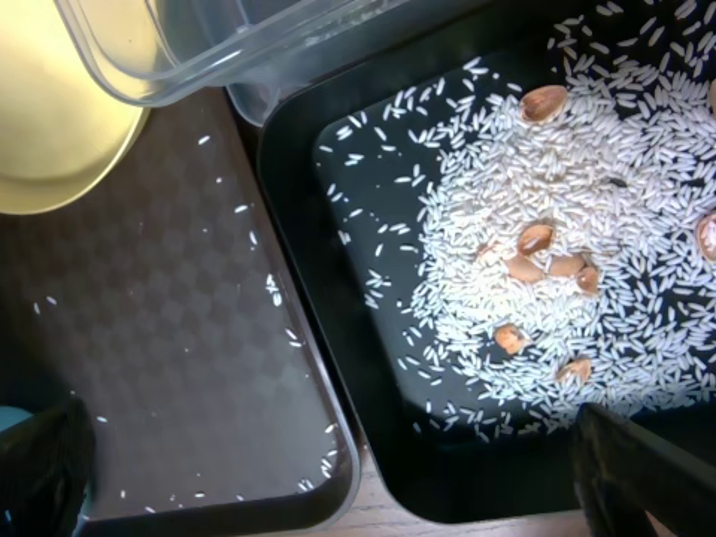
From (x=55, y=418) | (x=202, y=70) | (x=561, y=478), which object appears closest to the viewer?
(x=55, y=418)

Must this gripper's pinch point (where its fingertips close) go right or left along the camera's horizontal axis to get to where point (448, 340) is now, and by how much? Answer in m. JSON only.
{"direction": "right", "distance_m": 0.048}

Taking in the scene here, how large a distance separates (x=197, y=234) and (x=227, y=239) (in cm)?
1.6

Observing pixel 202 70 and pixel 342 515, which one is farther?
pixel 342 515

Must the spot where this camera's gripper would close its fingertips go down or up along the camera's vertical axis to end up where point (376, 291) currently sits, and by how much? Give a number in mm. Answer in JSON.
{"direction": "up", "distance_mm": 24}

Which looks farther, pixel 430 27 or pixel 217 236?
pixel 217 236

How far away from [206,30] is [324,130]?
0.066m

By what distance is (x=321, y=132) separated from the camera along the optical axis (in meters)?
0.215

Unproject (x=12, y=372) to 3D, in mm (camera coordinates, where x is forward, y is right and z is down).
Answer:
(290, -218, 66)

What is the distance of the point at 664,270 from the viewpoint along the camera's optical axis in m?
0.200

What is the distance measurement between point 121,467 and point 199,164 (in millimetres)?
197

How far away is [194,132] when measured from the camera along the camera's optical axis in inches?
8.83

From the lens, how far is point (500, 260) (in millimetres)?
210

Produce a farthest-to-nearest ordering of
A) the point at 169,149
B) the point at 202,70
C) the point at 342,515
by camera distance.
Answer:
the point at 342,515 > the point at 169,149 > the point at 202,70

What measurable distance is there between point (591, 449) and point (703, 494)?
0.080 ft

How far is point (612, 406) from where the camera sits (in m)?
0.218

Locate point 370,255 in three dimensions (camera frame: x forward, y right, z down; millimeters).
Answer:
(224, 5, -6)

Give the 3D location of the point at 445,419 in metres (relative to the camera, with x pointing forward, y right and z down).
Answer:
(0.236, 0.041, 0.073)

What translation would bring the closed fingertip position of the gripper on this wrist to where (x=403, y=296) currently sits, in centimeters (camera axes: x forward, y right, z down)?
(13.1, 2.7, -2.2)

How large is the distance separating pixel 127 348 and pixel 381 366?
0.476ft

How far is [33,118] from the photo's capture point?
24.0 centimetres

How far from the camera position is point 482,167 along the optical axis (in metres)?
0.203

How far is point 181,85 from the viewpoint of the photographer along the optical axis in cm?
12.0

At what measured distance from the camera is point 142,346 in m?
0.263

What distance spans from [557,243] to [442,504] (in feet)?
0.400

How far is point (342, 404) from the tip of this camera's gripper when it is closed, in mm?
147

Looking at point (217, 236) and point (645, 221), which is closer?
point (645, 221)
